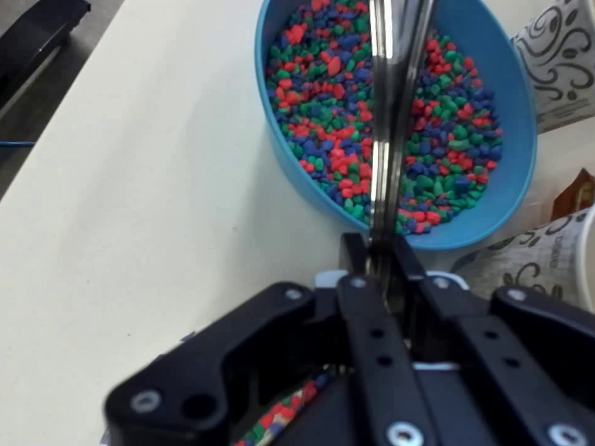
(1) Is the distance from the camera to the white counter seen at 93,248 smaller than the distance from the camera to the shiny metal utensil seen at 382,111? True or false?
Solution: False.
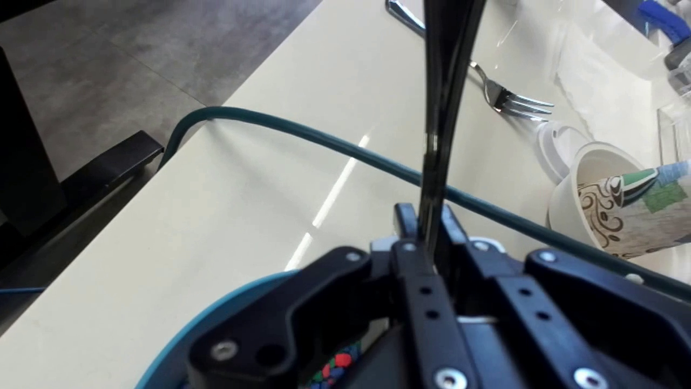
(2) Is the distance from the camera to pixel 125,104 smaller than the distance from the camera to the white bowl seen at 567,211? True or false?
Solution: False.
